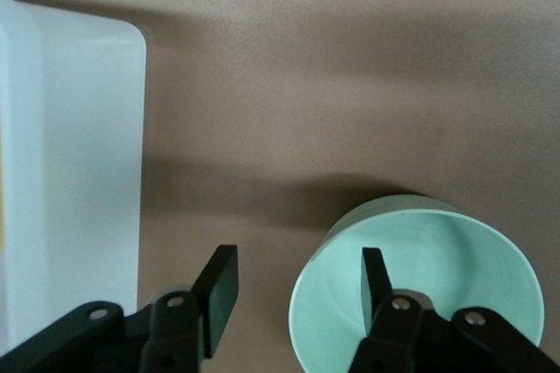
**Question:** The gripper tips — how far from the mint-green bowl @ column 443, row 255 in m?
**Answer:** 0.101 meters

